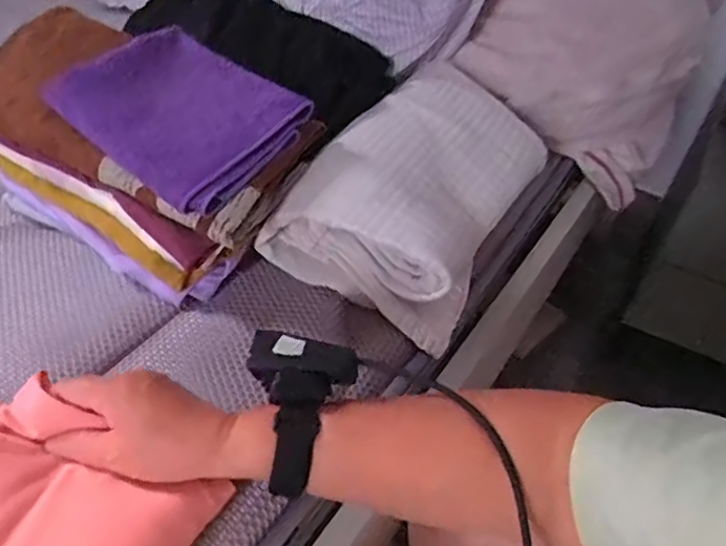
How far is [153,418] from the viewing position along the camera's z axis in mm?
358

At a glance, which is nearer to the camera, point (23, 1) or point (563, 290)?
point (563, 290)

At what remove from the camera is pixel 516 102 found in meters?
0.647

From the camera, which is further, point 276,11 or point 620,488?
point 276,11

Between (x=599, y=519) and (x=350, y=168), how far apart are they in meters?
0.309

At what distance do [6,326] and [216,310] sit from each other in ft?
0.524

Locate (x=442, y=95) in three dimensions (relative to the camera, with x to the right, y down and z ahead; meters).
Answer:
(0.074, -0.167, 0.567)

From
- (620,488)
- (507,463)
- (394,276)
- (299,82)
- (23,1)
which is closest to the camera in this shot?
(620,488)

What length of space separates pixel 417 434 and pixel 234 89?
0.301 meters

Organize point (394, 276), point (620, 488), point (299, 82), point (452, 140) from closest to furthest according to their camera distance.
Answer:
point (620, 488) → point (394, 276) → point (452, 140) → point (299, 82)

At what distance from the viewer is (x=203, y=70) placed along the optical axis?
1.581ft

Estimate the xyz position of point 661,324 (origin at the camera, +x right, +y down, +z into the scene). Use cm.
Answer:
(30.0, 5.2, 60.8)

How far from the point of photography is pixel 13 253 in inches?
21.05

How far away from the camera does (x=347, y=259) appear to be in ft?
1.664

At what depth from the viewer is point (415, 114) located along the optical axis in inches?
21.71

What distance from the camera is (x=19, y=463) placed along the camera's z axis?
1.193 ft

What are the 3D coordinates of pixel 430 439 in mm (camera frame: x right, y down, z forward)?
(40, 98, 356)

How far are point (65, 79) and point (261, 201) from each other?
16.9cm

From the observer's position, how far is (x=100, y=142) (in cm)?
45.1

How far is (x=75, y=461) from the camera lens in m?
0.370

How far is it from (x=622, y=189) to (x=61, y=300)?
2.005 ft

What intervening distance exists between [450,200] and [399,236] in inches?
3.19
